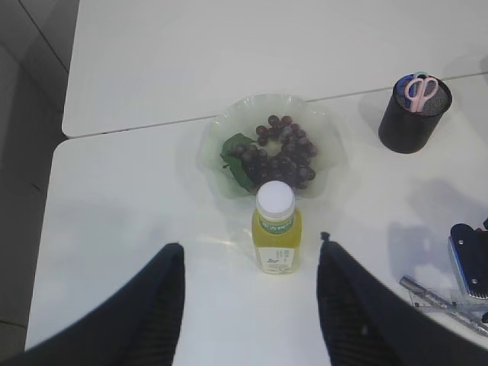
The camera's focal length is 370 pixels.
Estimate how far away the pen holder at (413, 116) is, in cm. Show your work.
Actual size ≈ 7.6 cm
Edge pixels: (388, 101), (435, 124)
Size in pixels = √((435 - 388)² + (124 - 101)²) = 52 px
Distance from the camera = focal length × actual size / size in pixels = 370 × 7.6 / 52 = 54.1 cm
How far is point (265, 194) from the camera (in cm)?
39.0
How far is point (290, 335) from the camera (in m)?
0.510
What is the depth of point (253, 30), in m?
0.816
